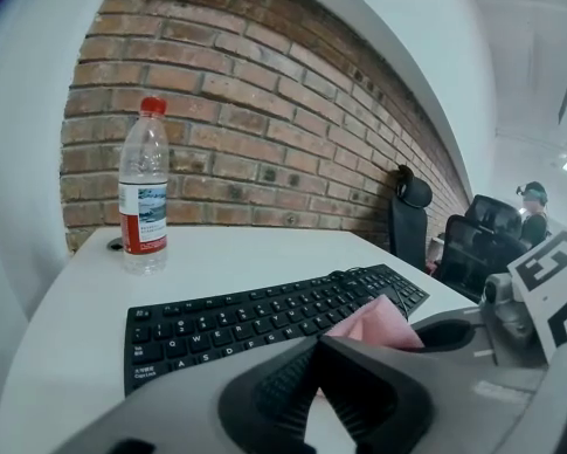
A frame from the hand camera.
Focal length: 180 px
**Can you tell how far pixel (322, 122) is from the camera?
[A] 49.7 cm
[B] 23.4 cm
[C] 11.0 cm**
A

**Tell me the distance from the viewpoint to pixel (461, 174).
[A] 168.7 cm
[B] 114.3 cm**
B

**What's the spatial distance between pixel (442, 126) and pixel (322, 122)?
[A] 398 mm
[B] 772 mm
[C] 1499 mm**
B

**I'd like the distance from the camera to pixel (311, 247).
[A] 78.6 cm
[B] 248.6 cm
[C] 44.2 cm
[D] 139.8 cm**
C

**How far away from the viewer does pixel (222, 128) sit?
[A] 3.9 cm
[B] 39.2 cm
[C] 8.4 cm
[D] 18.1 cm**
B

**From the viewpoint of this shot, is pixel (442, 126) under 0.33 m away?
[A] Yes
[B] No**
B

